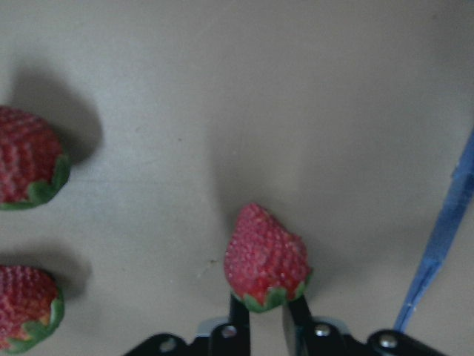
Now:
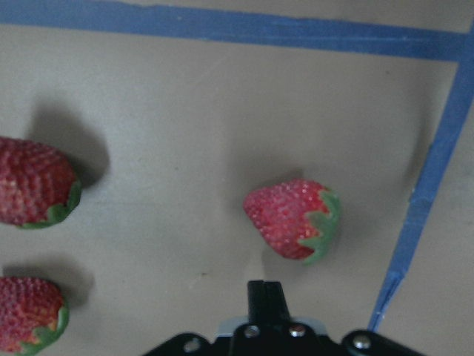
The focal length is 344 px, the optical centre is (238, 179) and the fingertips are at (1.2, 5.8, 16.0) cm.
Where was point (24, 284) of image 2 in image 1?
[13, 273]
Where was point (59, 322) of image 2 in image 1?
[52, 315]
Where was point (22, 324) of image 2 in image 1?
[10, 318]
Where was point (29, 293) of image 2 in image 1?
[17, 283]
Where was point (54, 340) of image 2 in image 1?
[47, 334]
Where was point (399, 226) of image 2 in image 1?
[437, 207]
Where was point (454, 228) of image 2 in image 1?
out of view
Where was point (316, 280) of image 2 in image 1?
[340, 270]
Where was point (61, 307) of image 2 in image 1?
[54, 298]
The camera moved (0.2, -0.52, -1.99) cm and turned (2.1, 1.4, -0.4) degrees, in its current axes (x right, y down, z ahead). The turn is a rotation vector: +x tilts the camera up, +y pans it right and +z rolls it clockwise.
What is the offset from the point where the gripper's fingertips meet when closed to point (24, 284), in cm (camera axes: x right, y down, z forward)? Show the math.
In image 1: (13, 273)
Lens distortion: small
Corrected for the turn = (13, 273) rotated by (-2.1, -1.4, 0.4) degrees = (-2, 287)
Shift in x = -2 − 24 = -26 px
Pixels from centre = -2 − 238 = -240 px
Depth = (focal length × move right − pixels from centre × move ahead) ÷ shift = (344 × 0.2 − (-240) × (-1.99)) ÷ (-26) = (68.8 − 477.6) ÷ (-26) = -408.8 ÷ (-26) = 15.7 cm
Right of the camera = (x − centre x) × depth ÷ focal length = (24 − 238) × 15.7 ÷ 344 = -9.8 cm
Down from the camera = (y − centre y) × depth ÷ focal length = (284 − 179) × 15.7 ÷ 344 = 4.8 cm
From the fingertips = (right, down, depth) − fingertips = (-9.8, 4.8, 15.7) − (1.2, 5.8, 16.0) = (-11.0, -1.0, -0.3) cm
Between the fingers? no
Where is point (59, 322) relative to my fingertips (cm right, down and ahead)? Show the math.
In image 1: (52, 315)
Lens distortion: small
Corrected for the turn = (52, 315) rotated by (-2.1, -1.4, 0.4) degrees = (37, 330)
Shift in x = 37 − 59 = -22 px
Pixels from centre = 37 − 238 = -201 px
Depth = (focal length × move right − pixels from centre × move ahead) ÷ shift = (344 × 0.2 − (-201) × (-1.99)) ÷ (-22) = (68.8 − 399.99) ÷ (-22) = -331.19 ÷ (-22) = 15.1 cm
Right of the camera = (x − centre x) × depth ÷ focal length = (59 − 238) × 15.1 ÷ 344 = -7.9 cm
Down from the camera = (y − centre y) × depth ÷ focal length = (322 − 179) × 15.1 ÷ 344 = 6.3 cm
From the fingertips = (right, down, depth) − fingertips = (-7.9, 6.3, 15.1) − (1.2, 5.8, 16.0) = (-9.1, 0.5, -0.9) cm
Between the fingers? no
